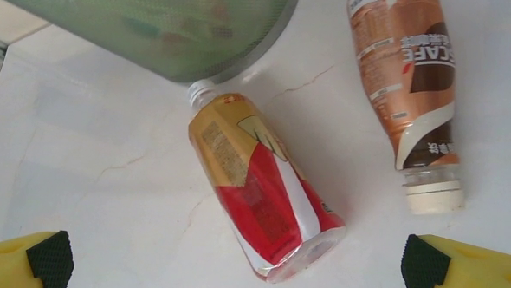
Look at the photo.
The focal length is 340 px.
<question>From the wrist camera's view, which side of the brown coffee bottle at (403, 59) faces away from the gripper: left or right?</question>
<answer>Right.</answer>
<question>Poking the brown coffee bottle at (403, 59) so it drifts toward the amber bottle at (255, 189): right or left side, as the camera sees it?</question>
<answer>Right.</answer>
